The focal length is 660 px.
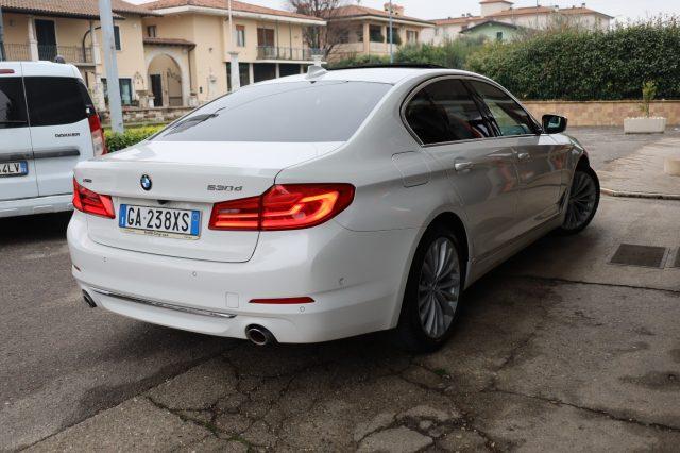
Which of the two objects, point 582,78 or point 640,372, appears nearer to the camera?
point 640,372

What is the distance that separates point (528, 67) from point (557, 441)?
25.5 metres

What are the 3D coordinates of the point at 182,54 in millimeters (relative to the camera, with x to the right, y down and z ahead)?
(-11590, -12605, 48719)

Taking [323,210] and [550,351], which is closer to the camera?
[323,210]

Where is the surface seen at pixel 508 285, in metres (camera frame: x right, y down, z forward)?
(1.27, 0.44, 5.00)

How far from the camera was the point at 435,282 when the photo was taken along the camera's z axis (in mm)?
3689

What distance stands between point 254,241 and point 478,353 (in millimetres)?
1534

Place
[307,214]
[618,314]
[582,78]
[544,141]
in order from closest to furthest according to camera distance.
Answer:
[307,214] < [618,314] < [544,141] < [582,78]

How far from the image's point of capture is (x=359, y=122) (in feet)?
11.5

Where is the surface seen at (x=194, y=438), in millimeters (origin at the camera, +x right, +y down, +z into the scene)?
(-631, 923, 2887)

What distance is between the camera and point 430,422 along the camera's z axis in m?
2.98

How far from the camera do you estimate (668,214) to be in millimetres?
7492

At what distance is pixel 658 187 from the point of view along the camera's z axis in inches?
358

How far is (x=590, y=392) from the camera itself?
3.22 m

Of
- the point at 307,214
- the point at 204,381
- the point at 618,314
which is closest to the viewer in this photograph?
the point at 307,214

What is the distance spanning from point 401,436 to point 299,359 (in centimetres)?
97

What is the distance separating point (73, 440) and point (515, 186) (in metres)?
3.16

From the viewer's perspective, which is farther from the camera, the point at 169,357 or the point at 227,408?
the point at 169,357

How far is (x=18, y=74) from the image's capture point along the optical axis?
6.75m

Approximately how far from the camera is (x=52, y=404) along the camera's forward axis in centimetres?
324

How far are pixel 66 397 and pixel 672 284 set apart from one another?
420cm

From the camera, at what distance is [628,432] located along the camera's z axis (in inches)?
112

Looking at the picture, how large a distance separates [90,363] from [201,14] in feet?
161
